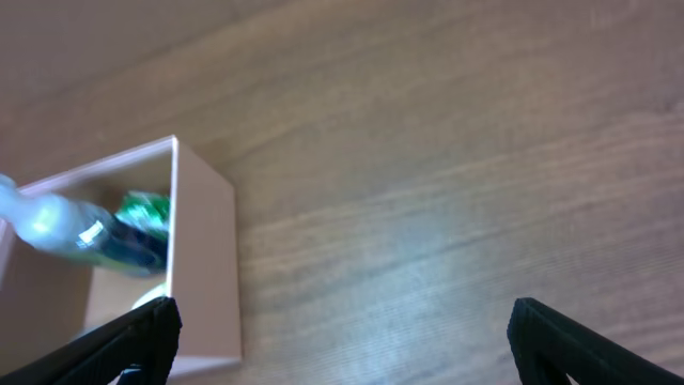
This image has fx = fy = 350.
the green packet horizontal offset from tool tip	170 mm left
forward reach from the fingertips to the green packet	190 mm
